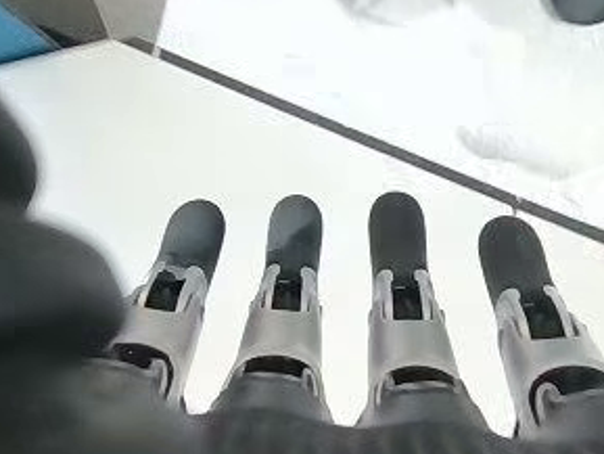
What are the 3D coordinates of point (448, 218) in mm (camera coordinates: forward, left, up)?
(464, -110, 6)

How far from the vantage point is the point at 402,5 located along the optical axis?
0.534 m

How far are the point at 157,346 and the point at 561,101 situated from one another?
0.513m

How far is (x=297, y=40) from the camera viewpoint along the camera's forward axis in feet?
1.880

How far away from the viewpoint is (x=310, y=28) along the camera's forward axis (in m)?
0.565

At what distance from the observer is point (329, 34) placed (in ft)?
1.846

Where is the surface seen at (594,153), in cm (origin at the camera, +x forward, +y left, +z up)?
(53.9, -25.3, 6.3)

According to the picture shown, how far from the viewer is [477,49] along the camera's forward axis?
0.531 meters

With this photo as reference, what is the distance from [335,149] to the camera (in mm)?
526

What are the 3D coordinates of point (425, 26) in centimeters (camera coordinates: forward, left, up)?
(53.6, -10.6, 17.2)

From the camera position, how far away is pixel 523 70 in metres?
0.527

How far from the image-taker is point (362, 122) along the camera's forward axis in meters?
0.584

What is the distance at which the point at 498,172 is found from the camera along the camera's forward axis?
1.857ft
